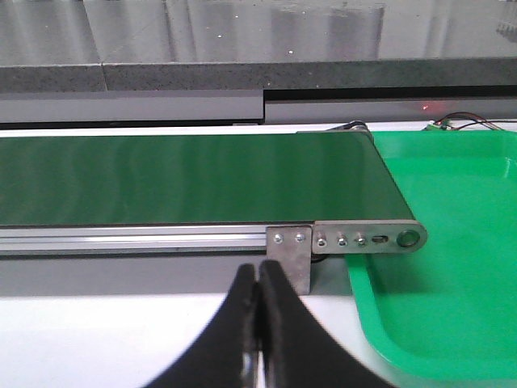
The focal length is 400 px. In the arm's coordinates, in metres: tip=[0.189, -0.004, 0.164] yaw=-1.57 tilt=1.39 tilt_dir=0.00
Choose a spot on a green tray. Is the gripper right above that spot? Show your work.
Green tray: at (437, 306)
Going straight down, the gripper lands: below the image
Gap right in the image ≈ 0.133 m
Gap up in the image ≈ 0.133 m
Image right, in the arm's axes = (cos(yaw), sin(yaw)) = (cos(-1.57), sin(-1.57)) = (0.001, -1.000)
Image up, in the arm's axes = (-sin(yaw), cos(yaw)) = (1.000, 0.001)
Move = gap right · image right + gap up · image up = 0.133 · (0.001, -1.000) + 0.133 · (1.000, 0.001) = (0.133, -0.133) m
Goal = tip + move = (0.189, -0.004) + (0.133, -0.133) = (0.322, -0.137) m
Distance to move = √(0.133² + (-0.133)²) = 0.188 m
Lined up (within 0.02 m)? 0.188 ≥ 0.02, so no
